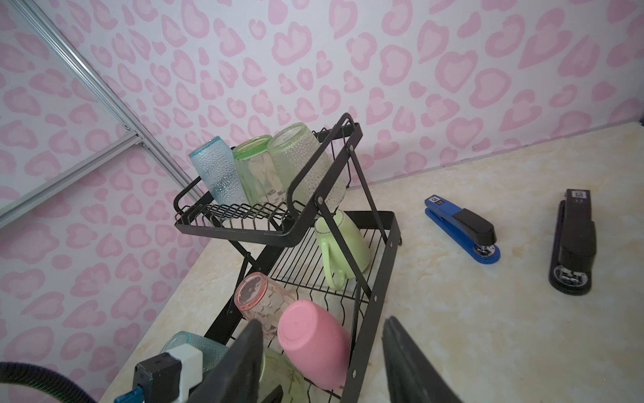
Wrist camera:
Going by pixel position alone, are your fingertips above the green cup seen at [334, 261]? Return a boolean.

False.

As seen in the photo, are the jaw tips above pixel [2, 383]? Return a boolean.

True.

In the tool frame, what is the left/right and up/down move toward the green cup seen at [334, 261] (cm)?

The in-plane displacement from the gripper axis to the green cup seen at [334, 261] amounts to 2.8 centimetres right and 17.1 centimetres down.

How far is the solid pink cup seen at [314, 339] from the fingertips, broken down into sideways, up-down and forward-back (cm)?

0.5 centimetres left, 16.3 centimetres down and 10.6 centimetres forward, gripper frame.

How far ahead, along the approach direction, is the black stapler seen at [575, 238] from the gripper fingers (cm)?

15.6 centimetres.

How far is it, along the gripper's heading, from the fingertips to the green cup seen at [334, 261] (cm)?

About 24.3 centimetres along the axis.

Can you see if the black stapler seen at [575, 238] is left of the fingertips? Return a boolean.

false

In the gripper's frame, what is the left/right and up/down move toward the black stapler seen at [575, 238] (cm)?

To center the black stapler seen at [575, 238] on the tool axis, the gripper moves 30.7 centimetres right and 6.8 centimetres down.

